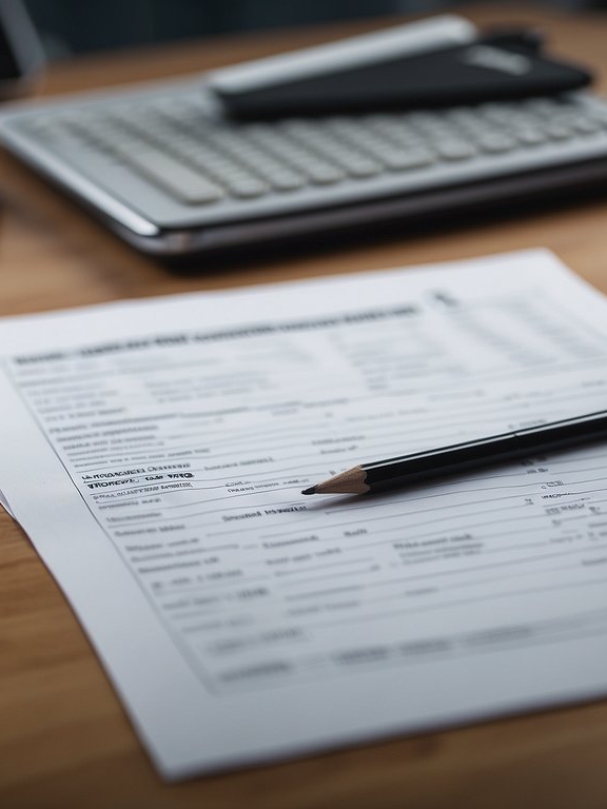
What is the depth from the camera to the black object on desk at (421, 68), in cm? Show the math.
Edges: (221, 109), (583, 68)
Real size across the line of sight ≈ 25.8 cm
Size in the image = √((583 − 221)² + (109 − 68)²) = 364 px
Focal length ≈ 1180 px
Depth = focal length × real size / size in the image = 1180 × 25.8 / 364 = 83.6 cm
